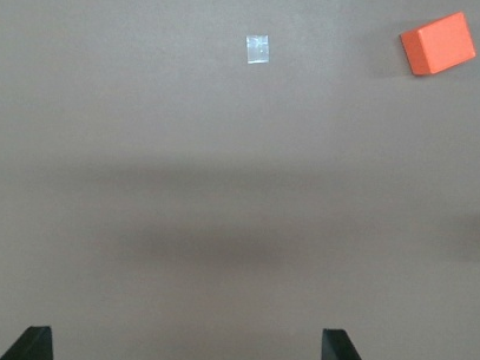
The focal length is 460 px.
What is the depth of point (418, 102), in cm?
52.3
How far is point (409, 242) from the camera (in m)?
0.554
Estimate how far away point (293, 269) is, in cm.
56.3
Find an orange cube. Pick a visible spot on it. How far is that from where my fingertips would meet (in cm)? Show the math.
Where the fingertips would meet: pixel (188, 338), depth ≈ 16.4 cm
Orange cube: pixel (440, 45), depth ≈ 46.5 cm
Forward = object depth − fingertip depth = 46.5 − 16.4 = 30.1 cm
Right of the fingertips ≈ 23.9 cm
Down from the fingertips ≈ -18.5 cm
Distance = √(forward² + right² + down²) = √(30.1² + 23.9² + (-18.5)²) = 42.7 cm
